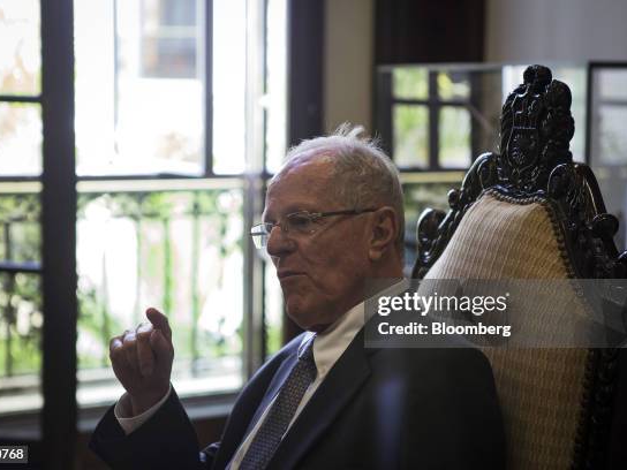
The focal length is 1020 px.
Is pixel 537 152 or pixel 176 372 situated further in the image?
pixel 176 372

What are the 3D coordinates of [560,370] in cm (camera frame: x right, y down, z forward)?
(31, 17, 129)

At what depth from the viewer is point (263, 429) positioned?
1493 mm

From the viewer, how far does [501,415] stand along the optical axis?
133cm

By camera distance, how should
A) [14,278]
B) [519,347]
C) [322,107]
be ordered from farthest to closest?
[322,107]
[14,278]
[519,347]

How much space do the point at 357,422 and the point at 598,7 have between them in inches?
98.3

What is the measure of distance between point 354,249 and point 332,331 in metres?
0.12

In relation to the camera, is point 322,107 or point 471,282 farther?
point 322,107

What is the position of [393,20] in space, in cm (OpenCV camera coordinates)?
(32, -86, 408)

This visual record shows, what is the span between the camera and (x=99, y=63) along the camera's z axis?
4399 millimetres

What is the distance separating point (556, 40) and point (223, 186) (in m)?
1.76

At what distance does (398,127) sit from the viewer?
3924 mm

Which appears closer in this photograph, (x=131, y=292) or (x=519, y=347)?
(x=519, y=347)

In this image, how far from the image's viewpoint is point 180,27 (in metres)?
4.85

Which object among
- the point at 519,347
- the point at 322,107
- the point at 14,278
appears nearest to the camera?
the point at 519,347

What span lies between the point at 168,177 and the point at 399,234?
2974mm

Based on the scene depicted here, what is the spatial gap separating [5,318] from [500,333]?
2.30 metres

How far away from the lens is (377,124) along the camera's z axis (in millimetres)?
4058

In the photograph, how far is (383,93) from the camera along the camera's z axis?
4058 millimetres

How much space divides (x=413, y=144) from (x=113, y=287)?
1.65 metres

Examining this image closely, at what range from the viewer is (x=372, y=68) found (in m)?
4.15

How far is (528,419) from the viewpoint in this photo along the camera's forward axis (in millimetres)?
1308

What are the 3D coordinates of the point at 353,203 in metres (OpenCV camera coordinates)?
(0.06, -0.05, 1.48)
